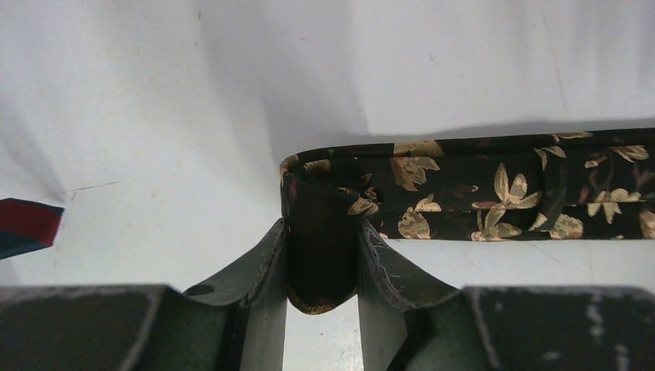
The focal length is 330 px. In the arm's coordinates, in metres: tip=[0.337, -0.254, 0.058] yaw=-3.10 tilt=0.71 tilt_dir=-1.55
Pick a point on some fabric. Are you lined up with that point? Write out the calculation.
Fabric: pixel (30, 218)
Going straight down, the gripper lands at: (324, 225)
Error right in the picture ≈ -0.155 m
Error up in the picture ≈ -0.004 m
Picture right, in the arm's axes = (cos(yaw), sin(yaw)) = (cos(-3.10), sin(-3.10)) = (-0.999, -0.042)
Picture up, in the arm's axes = (-sin(yaw), cos(yaw)) = (0.042, -0.999)
Move = error right · picture right + error up · picture up = -0.155 · (-0.999, -0.042) + (-0.004) · (0.042, -0.999) = (0.155, 0.011) m
Target = tip + move = (0.337, -0.254) + (0.155, 0.011) = (0.492, -0.243) m
Distance to move = √(0.155² + 0.011²) = 0.155 m
Lined up (within 0.02 m)? 0.155 ≥ 0.02, so no
